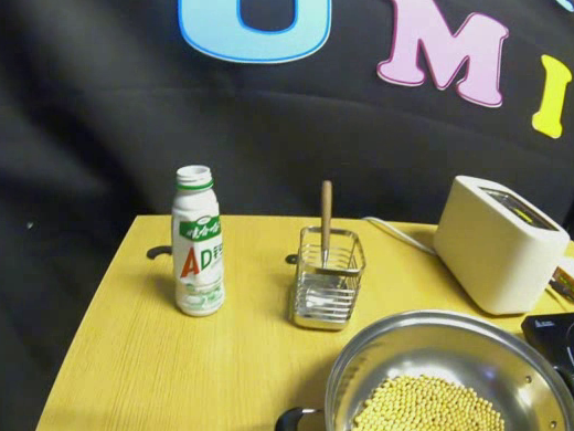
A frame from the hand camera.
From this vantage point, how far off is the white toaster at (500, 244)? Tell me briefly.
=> Close to 17.7 in.
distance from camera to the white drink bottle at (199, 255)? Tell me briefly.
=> 14.5 in.
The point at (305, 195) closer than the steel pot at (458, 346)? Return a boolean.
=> false
